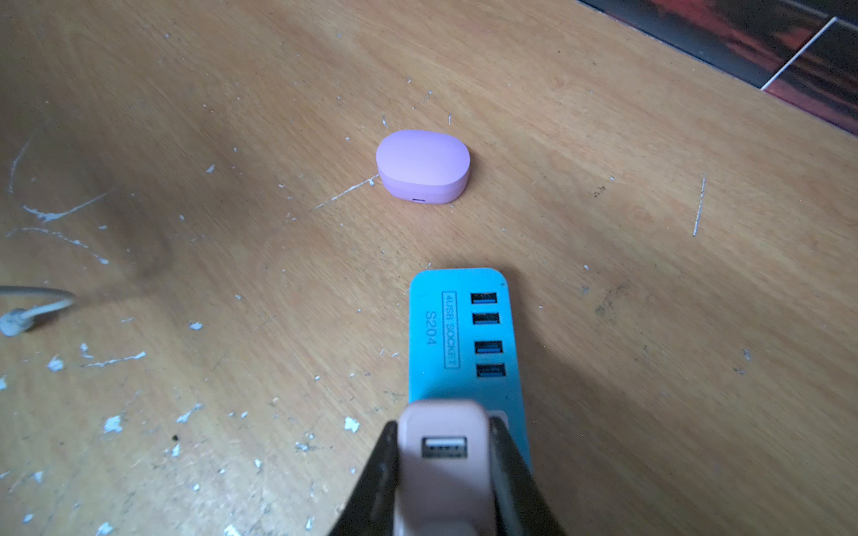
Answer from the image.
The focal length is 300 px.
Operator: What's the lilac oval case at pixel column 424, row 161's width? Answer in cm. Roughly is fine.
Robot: It measures about 6 centimetres.
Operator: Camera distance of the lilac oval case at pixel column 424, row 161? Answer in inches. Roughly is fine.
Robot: I'd say 7 inches.
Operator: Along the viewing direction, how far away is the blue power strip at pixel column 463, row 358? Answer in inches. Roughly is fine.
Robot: About 5 inches from the camera.
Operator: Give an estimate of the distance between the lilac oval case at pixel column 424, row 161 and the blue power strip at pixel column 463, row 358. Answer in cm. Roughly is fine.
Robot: Estimated: 11 centimetres.
